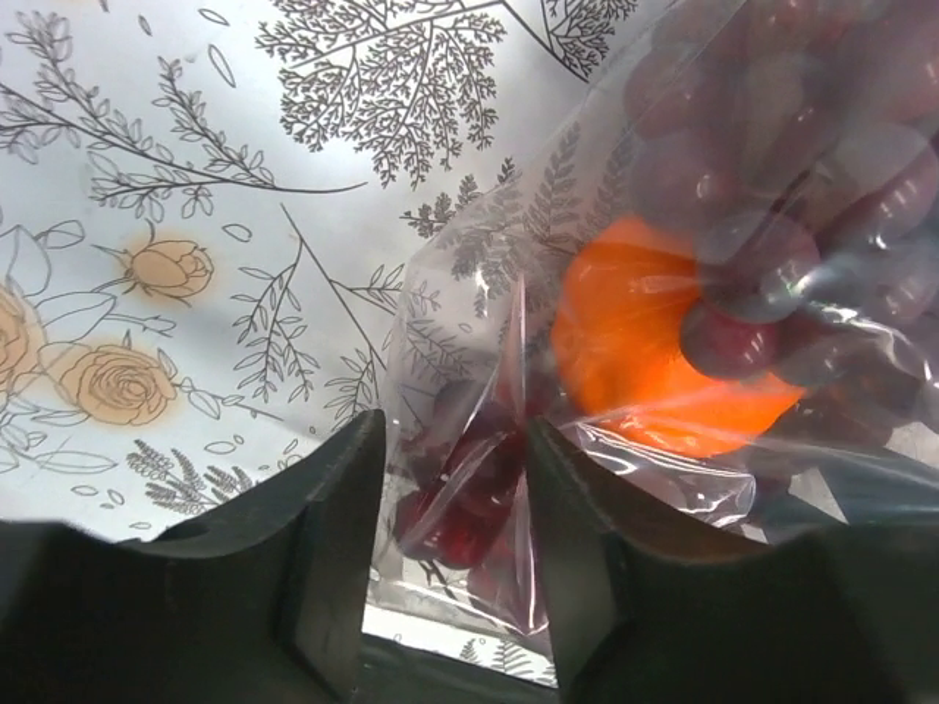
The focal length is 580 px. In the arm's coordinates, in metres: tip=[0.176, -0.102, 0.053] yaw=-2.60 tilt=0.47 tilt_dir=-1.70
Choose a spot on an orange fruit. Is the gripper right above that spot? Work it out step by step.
Orange fruit: at (631, 285)
Where the gripper would land: (417, 355)
Gap right in the picture ≈ 0.039 m
Gap up in the picture ≈ 0.040 m
Picture right, in the arm's axes = (cos(yaw), sin(yaw)) = (cos(-2.60), sin(-2.60)) = (-0.857, -0.516)
Picture up, in the arm's axes = (-sin(yaw), cos(yaw)) = (0.516, -0.857)
Move = gap right * picture right + gap up * picture up = 0.039 * (-0.857, -0.516) + 0.040 * (0.516, -0.857) = (-0.013, -0.054) m
Goal = tip + move = (0.176, -0.102) + (-0.013, -0.054) = (0.163, -0.156) m
Distance to move = sqrt((-0.013)^2 + (-0.054)^2) = 0.056 m
Lined up (within 0.02 m)? 0.056 >= 0.02, so no
